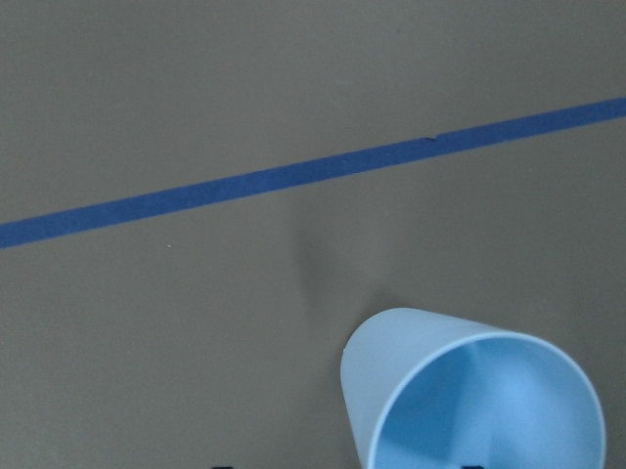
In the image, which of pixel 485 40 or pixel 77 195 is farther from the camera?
pixel 485 40

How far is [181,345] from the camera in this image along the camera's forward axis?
0.201m

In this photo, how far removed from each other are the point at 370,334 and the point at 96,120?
0.477 ft

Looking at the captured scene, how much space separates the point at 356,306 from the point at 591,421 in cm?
10.1

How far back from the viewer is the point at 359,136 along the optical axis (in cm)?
20.9

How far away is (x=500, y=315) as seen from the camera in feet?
0.741

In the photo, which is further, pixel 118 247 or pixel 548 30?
pixel 548 30

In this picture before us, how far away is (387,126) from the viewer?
0.211 meters

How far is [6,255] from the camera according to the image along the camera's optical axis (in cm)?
18.7

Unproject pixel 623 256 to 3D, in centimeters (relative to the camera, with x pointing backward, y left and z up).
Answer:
(-23.6, -16.2, -1.0)

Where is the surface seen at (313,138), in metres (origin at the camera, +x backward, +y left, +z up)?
(-0.206, 0.000, 0.045)

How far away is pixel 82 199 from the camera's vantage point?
19.1 cm

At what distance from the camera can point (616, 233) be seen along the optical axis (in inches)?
9.22

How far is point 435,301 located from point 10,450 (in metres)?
0.199

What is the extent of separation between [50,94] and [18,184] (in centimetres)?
3.9

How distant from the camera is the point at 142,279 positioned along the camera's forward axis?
19.7 centimetres

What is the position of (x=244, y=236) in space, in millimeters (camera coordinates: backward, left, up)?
(-203, 31, 0)

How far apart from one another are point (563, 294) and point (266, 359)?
15.3cm

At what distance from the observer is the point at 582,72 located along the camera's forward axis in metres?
0.226

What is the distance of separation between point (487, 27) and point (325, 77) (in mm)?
84

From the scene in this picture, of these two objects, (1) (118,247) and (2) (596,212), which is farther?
(2) (596,212)
